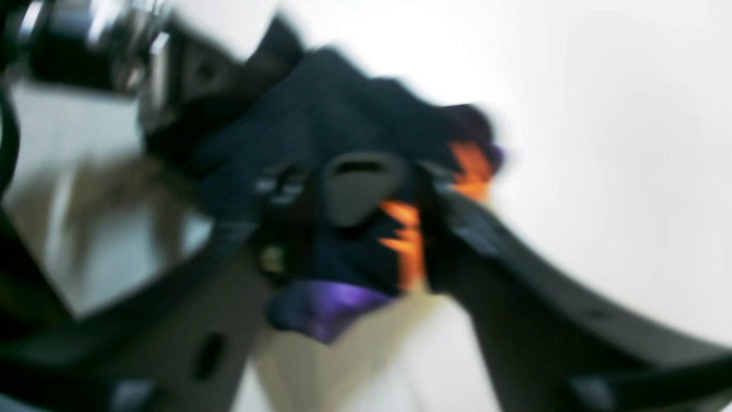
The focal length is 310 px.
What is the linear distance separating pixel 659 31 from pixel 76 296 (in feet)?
1.556

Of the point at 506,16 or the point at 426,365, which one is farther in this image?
the point at 506,16

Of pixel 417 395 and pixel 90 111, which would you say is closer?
pixel 417 395

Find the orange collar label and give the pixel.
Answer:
(403, 240)

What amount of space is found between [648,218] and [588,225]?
3.5 centimetres

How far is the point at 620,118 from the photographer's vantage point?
0.215 m

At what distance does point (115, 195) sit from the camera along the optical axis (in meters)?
0.237

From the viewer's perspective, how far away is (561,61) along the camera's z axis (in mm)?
241

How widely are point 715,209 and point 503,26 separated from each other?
0.642 feet

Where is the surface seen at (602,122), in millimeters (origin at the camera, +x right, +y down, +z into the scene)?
(162, -58, 215)

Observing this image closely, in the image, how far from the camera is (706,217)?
181 millimetres

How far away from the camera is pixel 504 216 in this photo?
0.193 m

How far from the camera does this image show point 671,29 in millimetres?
244

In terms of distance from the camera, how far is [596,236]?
183mm

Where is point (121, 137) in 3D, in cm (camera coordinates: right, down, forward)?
(-20.3, -5.7, 25.7)

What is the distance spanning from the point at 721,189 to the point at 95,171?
0.437 m

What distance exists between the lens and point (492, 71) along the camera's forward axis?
0.797 ft
